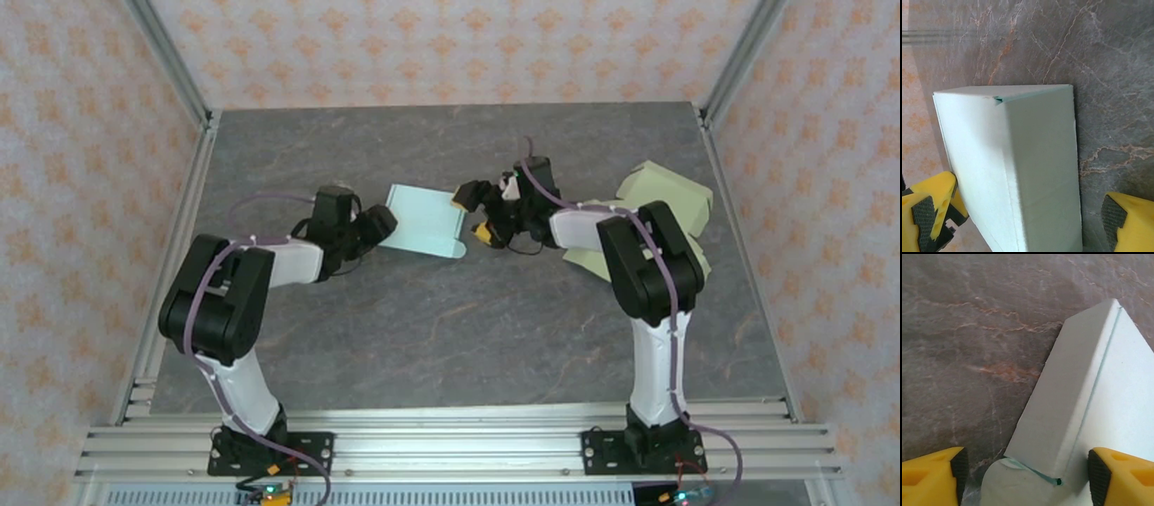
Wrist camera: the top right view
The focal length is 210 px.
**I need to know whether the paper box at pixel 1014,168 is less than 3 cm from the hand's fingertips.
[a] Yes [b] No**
a

